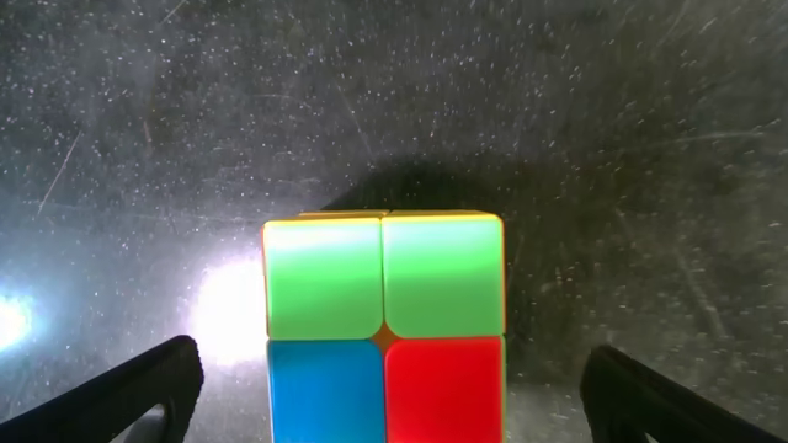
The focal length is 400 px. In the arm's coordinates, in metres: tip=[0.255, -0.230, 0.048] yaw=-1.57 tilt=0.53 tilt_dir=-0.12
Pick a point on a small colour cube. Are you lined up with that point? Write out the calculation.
Small colour cube: at (383, 325)
Where the gripper would land: (396, 345)
Gap right in the picture: about -0.003 m
Gap up in the picture: about 0.007 m
Picture right, in the arm's axes = (cos(yaw), sin(yaw)) = (cos(-1.57), sin(-1.57)) = (0.001, -1.000)
Picture up, in the arm's axes = (-sin(yaw), cos(yaw)) = (1.000, 0.001)
Move = gap right * picture right + gap up * picture up = -0.003 * (0.001, -1.000) + 0.007 * (1.000, 0.001) = (0.007, 0.003) m
Goal = tip + move = (0.255, -0.230) + (0.007, 0.003) = (0.262, -0.227) m
Length of the move = sqrt(0.007^2 + 0.003^2) = 0.008 m
Lined up (within 0.02 m)? 0.008 < 0.02, so yes
